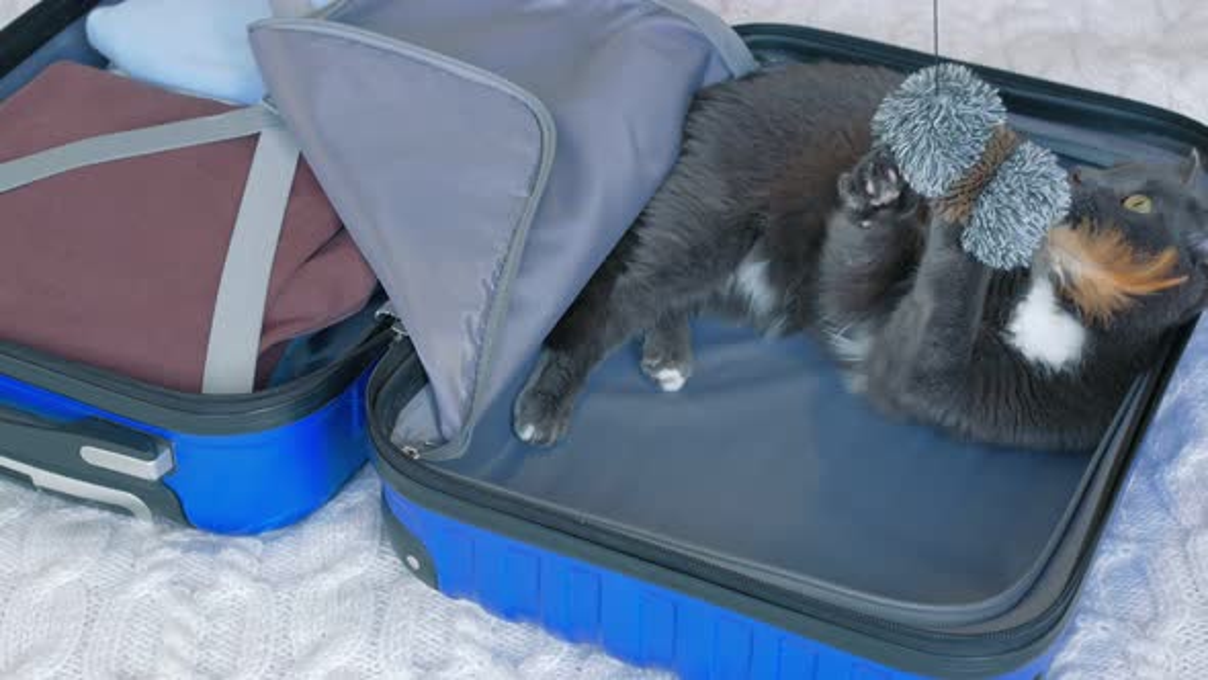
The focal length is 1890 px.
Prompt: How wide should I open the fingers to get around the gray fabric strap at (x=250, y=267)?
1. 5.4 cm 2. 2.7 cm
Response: 2

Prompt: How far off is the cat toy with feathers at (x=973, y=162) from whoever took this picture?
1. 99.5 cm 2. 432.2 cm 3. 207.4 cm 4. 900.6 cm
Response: 1

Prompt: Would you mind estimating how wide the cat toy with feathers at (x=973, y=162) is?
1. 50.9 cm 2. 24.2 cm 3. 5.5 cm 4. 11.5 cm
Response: 3

